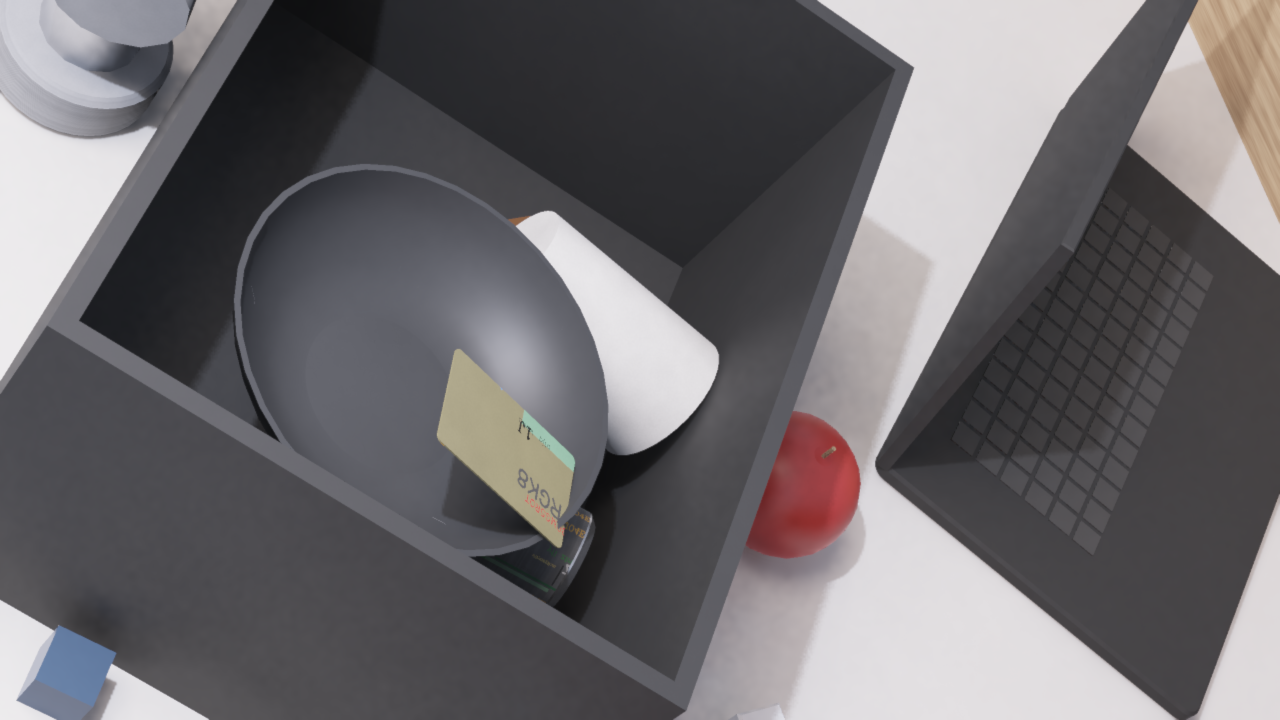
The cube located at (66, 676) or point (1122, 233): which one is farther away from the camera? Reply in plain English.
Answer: The farther one is point (1122, 233).
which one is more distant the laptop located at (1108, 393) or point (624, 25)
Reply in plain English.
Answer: The laptop located at (1108, 393) is further away.
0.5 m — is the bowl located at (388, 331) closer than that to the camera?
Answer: No.
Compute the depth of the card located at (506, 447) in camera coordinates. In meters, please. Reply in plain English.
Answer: It's about 1.09 m away.
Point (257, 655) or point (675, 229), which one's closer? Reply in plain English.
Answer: Point (257, 655) sits closer.
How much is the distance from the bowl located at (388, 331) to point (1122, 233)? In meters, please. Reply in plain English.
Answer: I get 0.63 m.
